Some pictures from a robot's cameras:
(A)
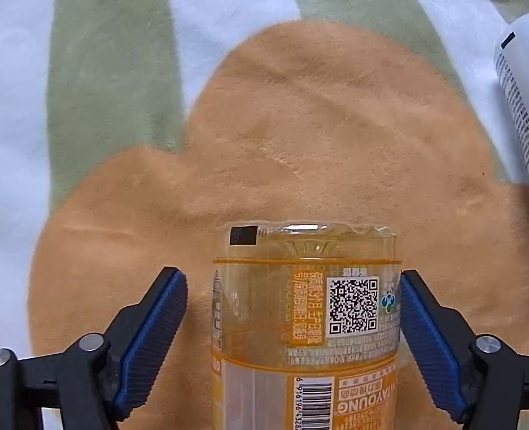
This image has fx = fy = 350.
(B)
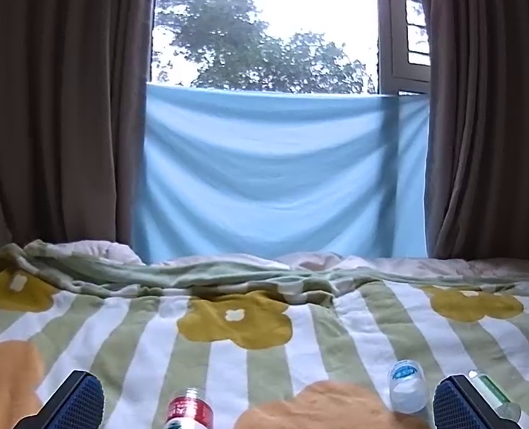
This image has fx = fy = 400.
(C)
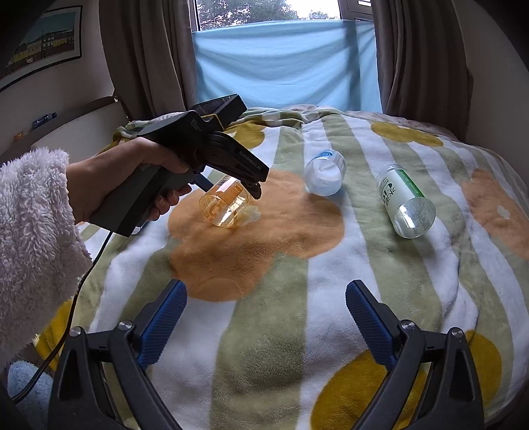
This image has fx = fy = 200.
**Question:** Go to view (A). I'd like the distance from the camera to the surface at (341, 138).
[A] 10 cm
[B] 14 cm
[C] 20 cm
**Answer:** [B]

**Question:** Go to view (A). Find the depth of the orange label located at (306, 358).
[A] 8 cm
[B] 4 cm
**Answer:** [A]

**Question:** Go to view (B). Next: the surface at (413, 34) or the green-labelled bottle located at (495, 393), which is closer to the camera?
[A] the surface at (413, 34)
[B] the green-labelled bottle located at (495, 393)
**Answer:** [B]

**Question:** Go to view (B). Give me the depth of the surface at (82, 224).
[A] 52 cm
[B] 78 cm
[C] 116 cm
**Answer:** [C]

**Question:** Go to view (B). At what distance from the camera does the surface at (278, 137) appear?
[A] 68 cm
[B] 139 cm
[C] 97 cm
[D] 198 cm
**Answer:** [B]

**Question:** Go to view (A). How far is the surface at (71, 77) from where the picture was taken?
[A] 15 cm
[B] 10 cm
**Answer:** [A]

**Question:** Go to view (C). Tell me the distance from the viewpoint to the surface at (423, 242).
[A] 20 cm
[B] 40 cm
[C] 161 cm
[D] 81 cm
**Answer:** [A]

